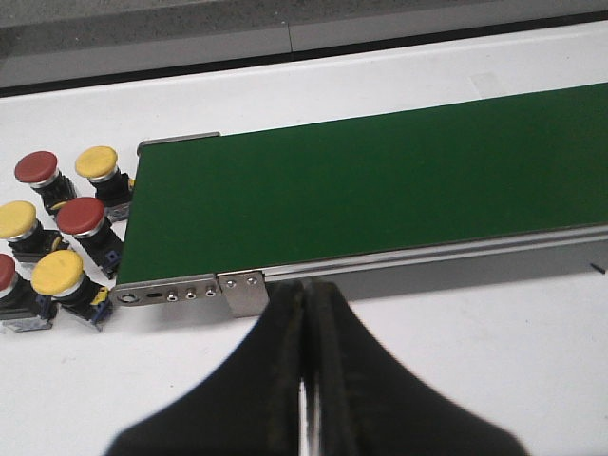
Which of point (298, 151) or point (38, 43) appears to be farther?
point (38, 43)

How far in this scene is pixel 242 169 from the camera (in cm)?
41.0

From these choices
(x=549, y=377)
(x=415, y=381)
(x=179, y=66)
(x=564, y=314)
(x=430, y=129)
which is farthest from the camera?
(x=179, y=66)

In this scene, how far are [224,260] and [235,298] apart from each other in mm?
38

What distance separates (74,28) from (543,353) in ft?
1.947

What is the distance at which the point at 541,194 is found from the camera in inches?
14.28

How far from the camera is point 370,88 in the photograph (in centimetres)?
56.7

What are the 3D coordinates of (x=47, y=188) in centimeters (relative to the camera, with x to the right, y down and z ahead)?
(-23.9, -1.7, 43.7)

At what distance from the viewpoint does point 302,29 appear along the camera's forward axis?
58.3cm

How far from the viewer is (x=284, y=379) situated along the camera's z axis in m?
0.074

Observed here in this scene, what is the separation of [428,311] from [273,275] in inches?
5.33

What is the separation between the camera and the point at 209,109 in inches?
22.43

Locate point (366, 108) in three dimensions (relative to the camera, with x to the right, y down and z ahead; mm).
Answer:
(72, -115, 546)

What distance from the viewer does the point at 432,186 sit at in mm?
378

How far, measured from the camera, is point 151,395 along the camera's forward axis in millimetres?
366

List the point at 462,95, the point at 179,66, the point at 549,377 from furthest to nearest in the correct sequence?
the point at 179,66
the point at 462,95
the point at 549,377

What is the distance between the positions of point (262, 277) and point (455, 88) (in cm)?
34.9

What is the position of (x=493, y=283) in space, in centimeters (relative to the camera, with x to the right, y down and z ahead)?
(16.0, 6.5, 39.7)

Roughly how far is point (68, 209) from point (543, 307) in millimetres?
398

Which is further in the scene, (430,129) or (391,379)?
(430,129)

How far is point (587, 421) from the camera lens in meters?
0.327

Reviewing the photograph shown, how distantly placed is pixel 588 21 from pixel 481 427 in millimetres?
700

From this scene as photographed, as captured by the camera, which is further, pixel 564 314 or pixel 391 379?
pixel 564 314
